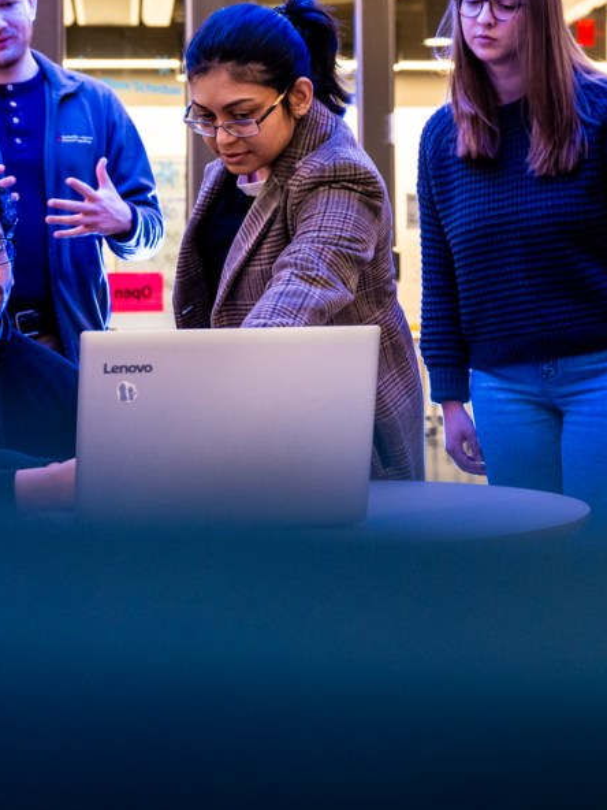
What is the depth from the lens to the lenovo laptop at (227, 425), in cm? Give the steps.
Edges: (77, 425), (373, 425)
True size across the view ≈ 31.0 cm
Size in the image = 373 − 77 = 296 px
Focal length ≈ 1510 px
Depth = focal length × true size / size in the image = 1510 × 31.0 / 296 = 158.1 cm
